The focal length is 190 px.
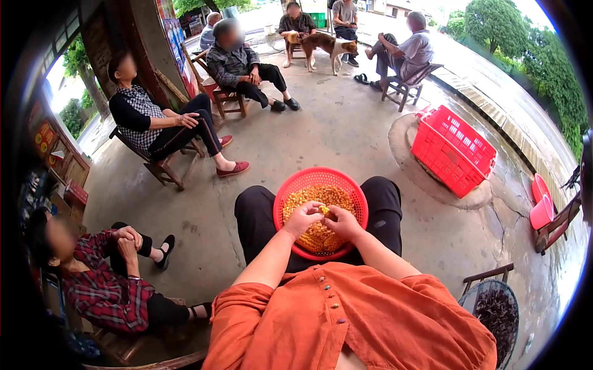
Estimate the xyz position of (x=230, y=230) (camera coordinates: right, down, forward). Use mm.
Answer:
(-448, 300, 1023)

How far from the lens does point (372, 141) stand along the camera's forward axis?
1432 millimetres

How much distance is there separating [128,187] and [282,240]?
190.6 centimetres

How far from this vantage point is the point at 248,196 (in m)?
0.593

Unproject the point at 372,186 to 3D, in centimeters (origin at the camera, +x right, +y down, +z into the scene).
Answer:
(22.0, 2.5, 62.0)

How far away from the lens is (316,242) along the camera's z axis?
1.829 feet

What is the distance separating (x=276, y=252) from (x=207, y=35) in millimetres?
2618

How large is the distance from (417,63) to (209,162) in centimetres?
207.3

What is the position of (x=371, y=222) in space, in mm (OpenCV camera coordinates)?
(198, 130, 552)

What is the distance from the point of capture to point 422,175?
124.2 centimetres

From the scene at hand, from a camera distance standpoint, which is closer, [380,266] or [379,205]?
[380,266]

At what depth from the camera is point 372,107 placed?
1.738 meters

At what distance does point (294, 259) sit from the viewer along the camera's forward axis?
0.507 meters

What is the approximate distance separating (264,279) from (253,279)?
2.8 centimetres

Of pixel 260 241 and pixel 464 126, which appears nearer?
pixel 260 241

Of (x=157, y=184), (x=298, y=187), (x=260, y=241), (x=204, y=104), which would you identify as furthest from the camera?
(x=157, y=184)

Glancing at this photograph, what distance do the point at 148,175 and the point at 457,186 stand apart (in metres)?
2.566

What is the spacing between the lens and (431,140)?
1069 millimetres

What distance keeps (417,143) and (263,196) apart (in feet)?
3.794

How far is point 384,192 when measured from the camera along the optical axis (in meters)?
0.590

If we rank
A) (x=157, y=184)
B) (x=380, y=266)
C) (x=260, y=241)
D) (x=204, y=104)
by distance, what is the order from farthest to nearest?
(x=157, y=184)
(x=204, y=104)
(x=260, y=241)
(x=380, y=266)

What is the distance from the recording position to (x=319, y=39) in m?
1.907

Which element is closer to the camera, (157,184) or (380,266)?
(380,266)
